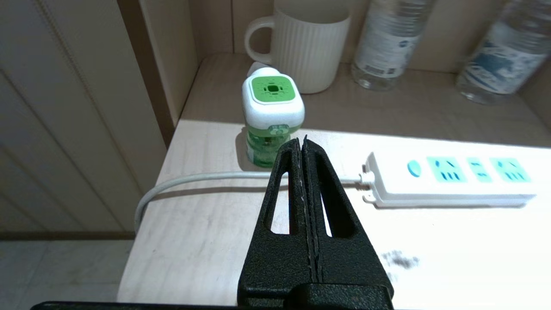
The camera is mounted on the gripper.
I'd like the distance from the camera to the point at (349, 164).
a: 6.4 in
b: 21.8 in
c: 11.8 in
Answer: c
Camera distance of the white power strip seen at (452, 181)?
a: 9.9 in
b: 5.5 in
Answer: a
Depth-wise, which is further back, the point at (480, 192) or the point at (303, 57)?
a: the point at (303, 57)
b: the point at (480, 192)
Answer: a
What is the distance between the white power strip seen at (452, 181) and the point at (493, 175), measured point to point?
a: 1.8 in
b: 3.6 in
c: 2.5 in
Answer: a
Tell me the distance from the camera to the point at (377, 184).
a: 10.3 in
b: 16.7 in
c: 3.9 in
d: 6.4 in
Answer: a
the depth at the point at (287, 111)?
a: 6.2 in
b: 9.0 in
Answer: b
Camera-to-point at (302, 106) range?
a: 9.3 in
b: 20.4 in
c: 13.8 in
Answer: a
